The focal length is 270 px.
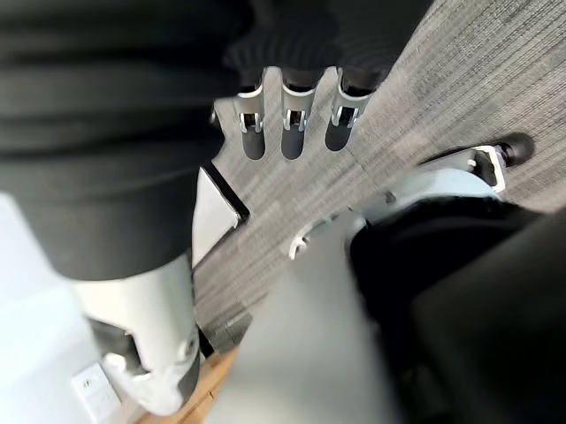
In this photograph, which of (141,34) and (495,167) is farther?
(495,167)

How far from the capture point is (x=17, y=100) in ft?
0.129

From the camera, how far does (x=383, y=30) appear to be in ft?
0.199

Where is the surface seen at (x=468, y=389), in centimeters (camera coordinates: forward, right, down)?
(6.5, 4.8, 4.1)

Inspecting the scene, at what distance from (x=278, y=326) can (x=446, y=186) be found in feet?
0.516

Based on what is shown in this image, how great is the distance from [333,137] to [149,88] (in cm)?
13.0

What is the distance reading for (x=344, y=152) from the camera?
1.991ft

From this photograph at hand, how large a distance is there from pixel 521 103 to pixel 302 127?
1.628 ft

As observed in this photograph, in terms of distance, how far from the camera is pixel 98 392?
0.847 meters

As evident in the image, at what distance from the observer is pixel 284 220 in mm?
736

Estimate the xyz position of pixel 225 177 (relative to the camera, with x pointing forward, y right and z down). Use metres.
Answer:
(0.812, -0.152, -0.138)

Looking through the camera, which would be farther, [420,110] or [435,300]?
[420,110]

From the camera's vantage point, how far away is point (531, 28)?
1.328 feet

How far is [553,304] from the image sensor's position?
0.068 m

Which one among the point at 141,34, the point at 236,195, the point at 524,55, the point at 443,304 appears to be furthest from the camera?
the point at 236,195

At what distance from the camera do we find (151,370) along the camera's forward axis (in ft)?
0.244

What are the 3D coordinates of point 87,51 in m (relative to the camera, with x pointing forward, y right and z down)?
(0.038, -0.027, -0.025)

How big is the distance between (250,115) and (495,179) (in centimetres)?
50.3

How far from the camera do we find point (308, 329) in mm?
88

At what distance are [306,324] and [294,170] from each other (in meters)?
0.617

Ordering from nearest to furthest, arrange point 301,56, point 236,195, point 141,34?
point 141,34
point 301,56
point 236,195

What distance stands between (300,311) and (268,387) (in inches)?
1.06

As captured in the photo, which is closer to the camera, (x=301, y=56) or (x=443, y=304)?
(x=301, y=56)
